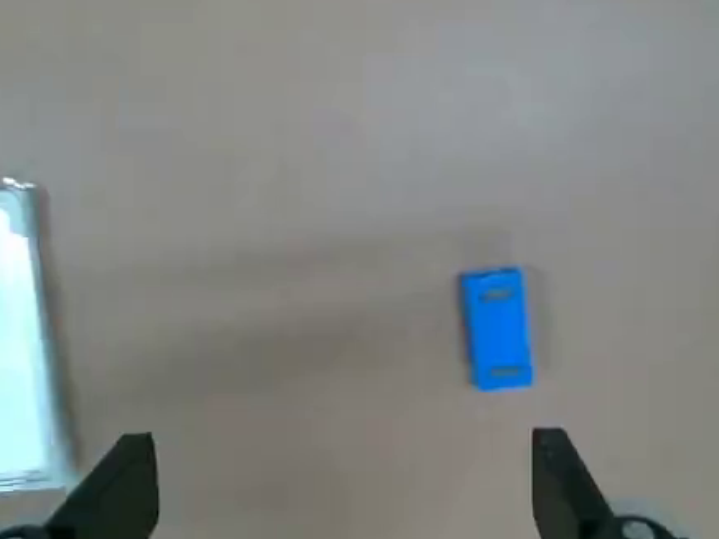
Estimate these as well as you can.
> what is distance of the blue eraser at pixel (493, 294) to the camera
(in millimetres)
581
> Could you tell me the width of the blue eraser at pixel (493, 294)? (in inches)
2.2
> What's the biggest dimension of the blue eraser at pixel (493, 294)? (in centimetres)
10.9
